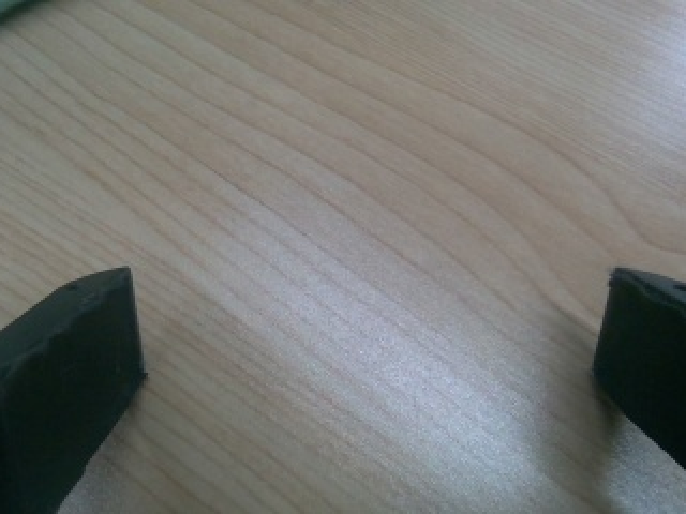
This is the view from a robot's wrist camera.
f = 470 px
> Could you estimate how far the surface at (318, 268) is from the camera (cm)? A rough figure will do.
11 cm
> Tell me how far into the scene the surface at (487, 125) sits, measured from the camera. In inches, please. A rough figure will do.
5 in
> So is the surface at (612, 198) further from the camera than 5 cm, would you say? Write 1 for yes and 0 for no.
1
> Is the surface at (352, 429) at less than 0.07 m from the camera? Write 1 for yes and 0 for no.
0
